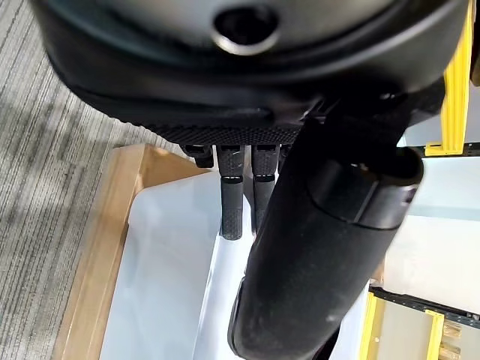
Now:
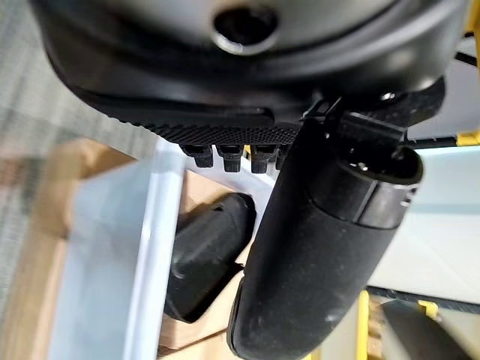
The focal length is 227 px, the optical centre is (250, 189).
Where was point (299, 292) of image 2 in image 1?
on the gripper
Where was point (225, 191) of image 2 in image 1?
hidden
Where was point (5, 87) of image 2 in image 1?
hidden
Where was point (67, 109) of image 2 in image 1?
hidden
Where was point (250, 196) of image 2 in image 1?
hidden
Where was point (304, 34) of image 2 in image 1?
on the gripper
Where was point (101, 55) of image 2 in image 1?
on the gripper
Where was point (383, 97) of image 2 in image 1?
on the gripper
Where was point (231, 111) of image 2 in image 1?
on the gripper
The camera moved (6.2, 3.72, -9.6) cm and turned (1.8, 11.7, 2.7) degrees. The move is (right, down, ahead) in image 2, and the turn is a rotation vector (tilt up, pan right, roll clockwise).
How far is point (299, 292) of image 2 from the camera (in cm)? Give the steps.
Same point in image 1: it moves with the camera, so can't triangulate
Estimated depth ≈ 6.9 cm
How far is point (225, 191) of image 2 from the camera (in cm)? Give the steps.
Same point in image 1: hidden, so can't triangulate
Estimated depth ≈ 45.4 cm
